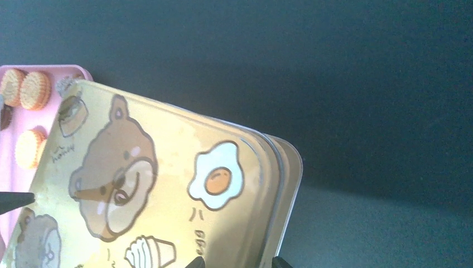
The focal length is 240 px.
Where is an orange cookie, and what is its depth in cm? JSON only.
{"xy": [35, 89], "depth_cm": 28.6}
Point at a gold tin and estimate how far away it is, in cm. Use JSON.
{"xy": [164, 185], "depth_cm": 13.3}
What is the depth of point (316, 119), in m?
0.157
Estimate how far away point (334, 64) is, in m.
0.156
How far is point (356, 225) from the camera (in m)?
0.142
